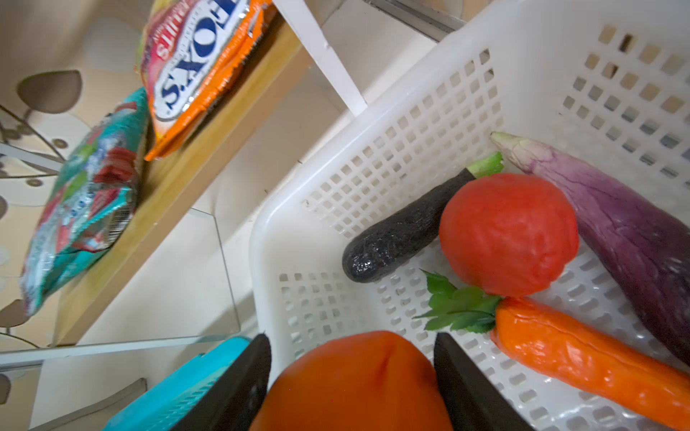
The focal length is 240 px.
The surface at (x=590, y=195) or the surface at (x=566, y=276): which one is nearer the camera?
The surface at (x=590, y=195).

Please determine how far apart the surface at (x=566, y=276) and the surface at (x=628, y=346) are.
5 cm.

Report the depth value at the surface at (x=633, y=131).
14 cm.

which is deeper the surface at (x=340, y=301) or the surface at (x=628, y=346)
The surface at (x=340, y=301).

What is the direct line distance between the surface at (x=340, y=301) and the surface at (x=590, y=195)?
18 cm.

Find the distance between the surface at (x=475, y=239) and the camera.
14 cm.

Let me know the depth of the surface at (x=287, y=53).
13 cm.

